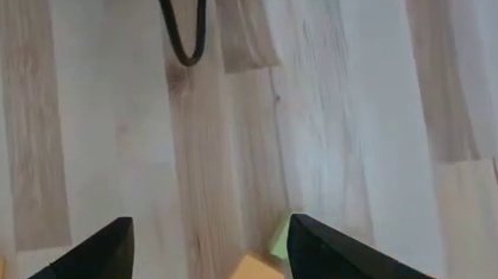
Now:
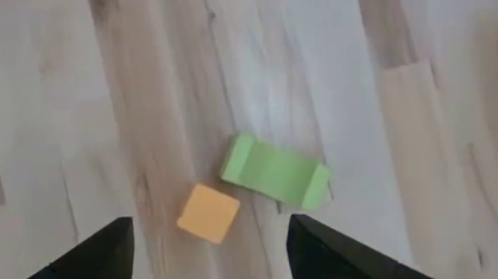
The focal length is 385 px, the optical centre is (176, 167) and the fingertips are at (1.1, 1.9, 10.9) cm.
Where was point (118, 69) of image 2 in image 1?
[185, 138]
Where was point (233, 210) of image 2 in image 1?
out of view
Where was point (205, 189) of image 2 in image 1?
[253, 260]
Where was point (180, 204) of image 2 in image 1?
[228, 271]
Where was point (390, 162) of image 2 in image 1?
[443, 255]
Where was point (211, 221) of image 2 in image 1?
out of view
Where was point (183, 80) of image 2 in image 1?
[244, 154]
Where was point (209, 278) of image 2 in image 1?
out of view
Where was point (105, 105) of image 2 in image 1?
[169, 169]
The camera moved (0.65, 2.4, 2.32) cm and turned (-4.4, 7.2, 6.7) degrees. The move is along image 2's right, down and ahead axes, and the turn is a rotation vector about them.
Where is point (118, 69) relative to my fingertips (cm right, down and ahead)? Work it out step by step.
In image 1: (185, 138)
Lens distortion: small
Without the rotation = (185, 138) rotated by (4.4, -7.2, -6.7) degrees = (131, 110)
Disparity in y = 110 - 69 = 41 px
Pixels from centre = 110 - 167 = -57 px
Depth = (focal length × move down - pixels from centre × move ahead) / disparity = (385 × 2.4 - (-57) × 2.32) / 41 = (924 - (-132.24)) / 41 = 1056.24 / 41 = 25.8 cm
Right of the camera = (x - centre x) × depth / focal length = (118 - 176) × 25.8 / 385 = -3.9 cm
Down from the camera = (y - centre y) × depth / focal length = (69 - 167) × 25.8 / 385 = -6.6 cm
Offset = (right, down, depth) - fingertips = (-3.9, -6.6, 25.8) - (1.1, 1.9, 10.9) = (-5.0, -8.5, 14.9) cm
Would the fingertips close on that exact spot? no
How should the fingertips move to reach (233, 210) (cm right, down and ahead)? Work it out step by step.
In image 1: out of view, so can't triangulate
Estimated depth ≈ 23.1 cm
Right of the camera = (x - centre x) × depth / focal length = (233 - 176) × 23.1 / 385 = 3.4 cm
Down from the camera = (y - centre y) × depth / focal length = (210 - 167) × 23.1 / 385 = 2.6 cm
Offset = (right, down, depth) - fingertips = (3.4, 2.6, 23.1) - (1.1, 1.9, 10.9) = (2.3, 0.7, 12.2) cm
Would the fingertips close on that exact spot? no
